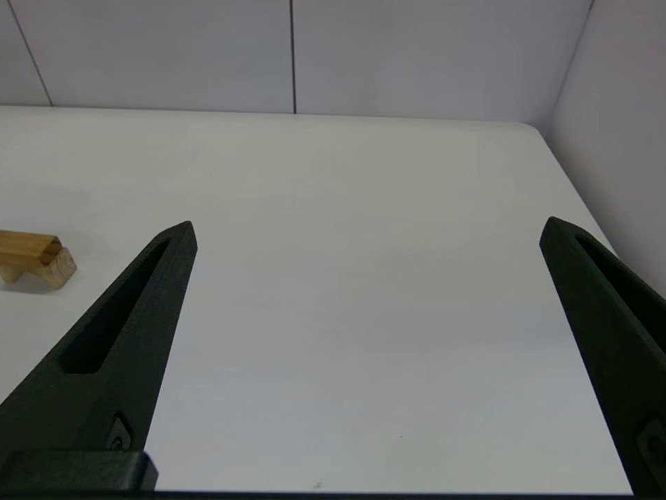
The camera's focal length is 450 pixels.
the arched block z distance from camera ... 0.371 m
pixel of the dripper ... not visible
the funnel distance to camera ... funnel not found
